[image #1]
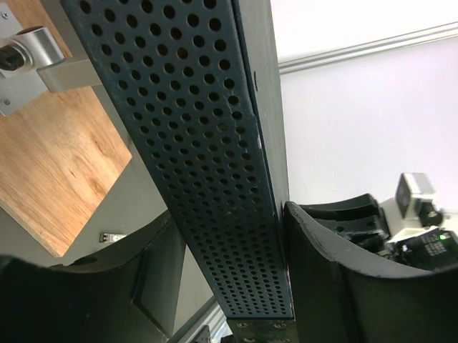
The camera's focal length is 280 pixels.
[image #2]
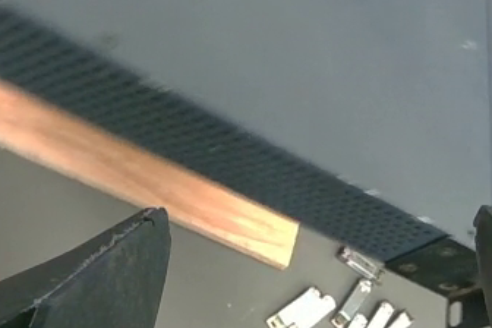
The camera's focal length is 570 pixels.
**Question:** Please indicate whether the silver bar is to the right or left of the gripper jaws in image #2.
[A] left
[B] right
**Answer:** B

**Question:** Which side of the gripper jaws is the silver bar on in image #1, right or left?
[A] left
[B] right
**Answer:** A

